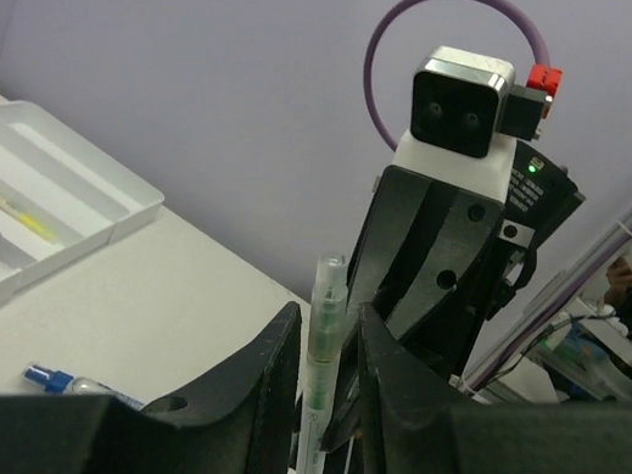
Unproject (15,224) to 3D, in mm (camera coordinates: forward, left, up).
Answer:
(617, 375, 15)

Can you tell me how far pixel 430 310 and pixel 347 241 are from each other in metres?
0.67

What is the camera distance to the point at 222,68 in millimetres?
800

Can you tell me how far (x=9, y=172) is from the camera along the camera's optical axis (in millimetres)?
693

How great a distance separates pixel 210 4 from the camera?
77.1 centimetres

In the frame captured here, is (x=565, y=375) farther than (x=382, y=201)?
Yes

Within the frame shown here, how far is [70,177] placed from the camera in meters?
0.72

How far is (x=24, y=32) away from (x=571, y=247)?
1.00 meters

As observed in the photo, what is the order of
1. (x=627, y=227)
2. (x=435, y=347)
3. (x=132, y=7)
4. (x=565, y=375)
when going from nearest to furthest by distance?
(x=435, y=347)
(x=627, y=227)
(x=132, y=7)
(x=565, y=375)

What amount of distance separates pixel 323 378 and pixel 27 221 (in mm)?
601

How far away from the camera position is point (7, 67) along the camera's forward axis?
34.77 inches

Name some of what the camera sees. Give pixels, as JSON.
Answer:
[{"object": "small blue-capped bottle", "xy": [68, 384]}]

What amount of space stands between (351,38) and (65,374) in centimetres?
59.6

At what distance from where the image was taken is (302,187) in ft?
2.75

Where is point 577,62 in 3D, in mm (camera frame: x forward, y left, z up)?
(677, -386, 257)

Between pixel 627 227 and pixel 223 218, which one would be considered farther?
pixel 223 218

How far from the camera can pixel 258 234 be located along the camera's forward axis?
2.911ft

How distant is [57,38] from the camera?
2.770ft
